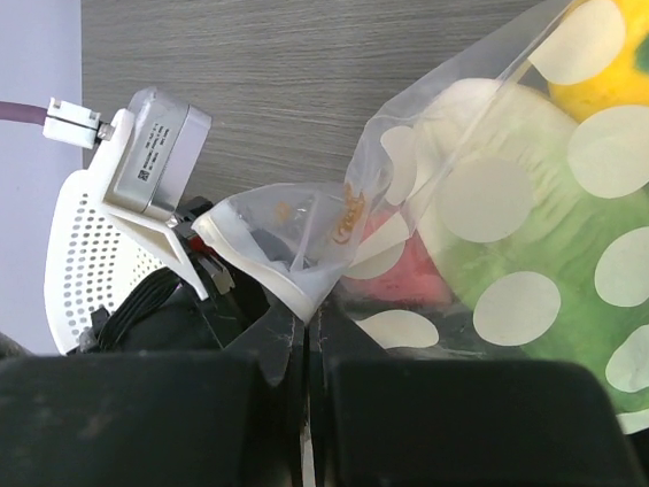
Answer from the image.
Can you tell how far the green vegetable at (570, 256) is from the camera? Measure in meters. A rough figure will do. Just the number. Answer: 0.20
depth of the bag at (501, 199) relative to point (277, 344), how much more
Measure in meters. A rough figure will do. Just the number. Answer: 0.11
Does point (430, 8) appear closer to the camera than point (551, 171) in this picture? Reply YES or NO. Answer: NO
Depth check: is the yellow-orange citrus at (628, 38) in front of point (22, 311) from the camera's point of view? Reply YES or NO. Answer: YES
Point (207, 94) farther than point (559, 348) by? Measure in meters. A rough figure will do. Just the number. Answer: 0.23
